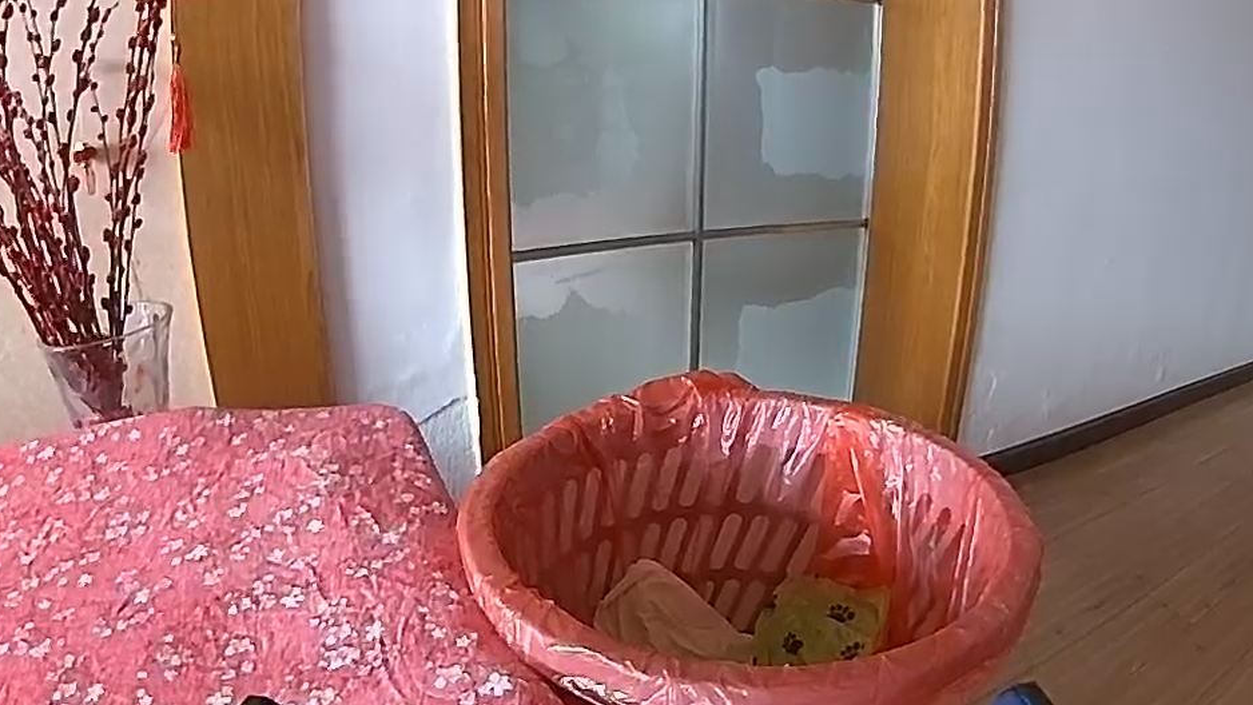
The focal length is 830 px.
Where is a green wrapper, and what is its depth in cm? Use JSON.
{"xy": [826, 622], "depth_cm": 49.5}
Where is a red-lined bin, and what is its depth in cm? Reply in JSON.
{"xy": [966, 504], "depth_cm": 42.8}
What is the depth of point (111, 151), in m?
0.780
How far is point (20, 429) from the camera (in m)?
0.852
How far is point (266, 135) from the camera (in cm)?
85.6
